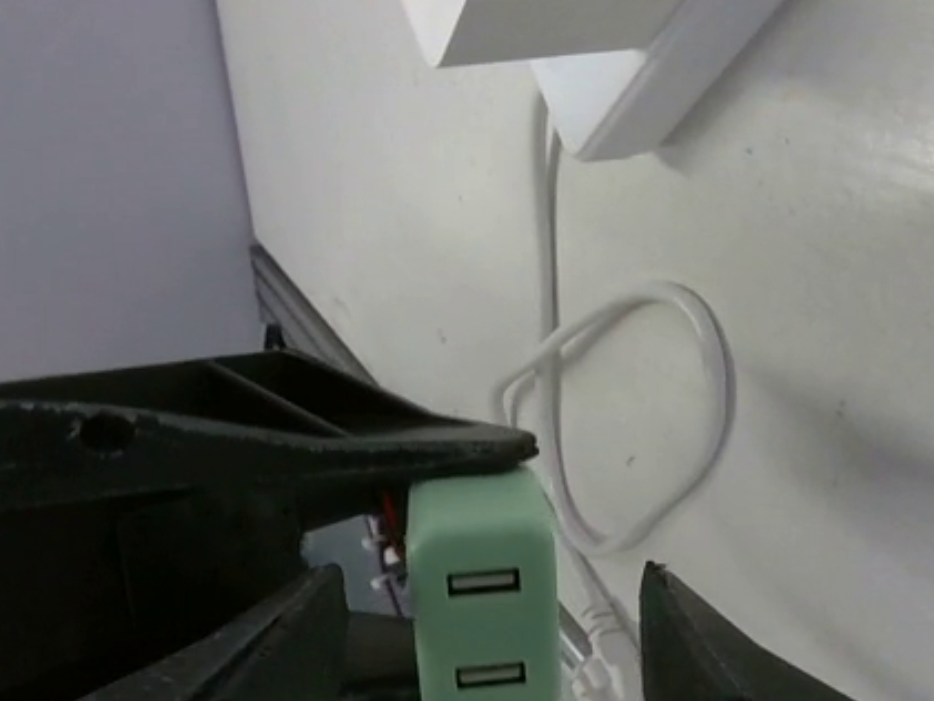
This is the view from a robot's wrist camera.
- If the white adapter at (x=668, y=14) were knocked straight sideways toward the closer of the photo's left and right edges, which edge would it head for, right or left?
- Right.
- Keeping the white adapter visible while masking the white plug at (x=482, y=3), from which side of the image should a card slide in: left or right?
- Left.
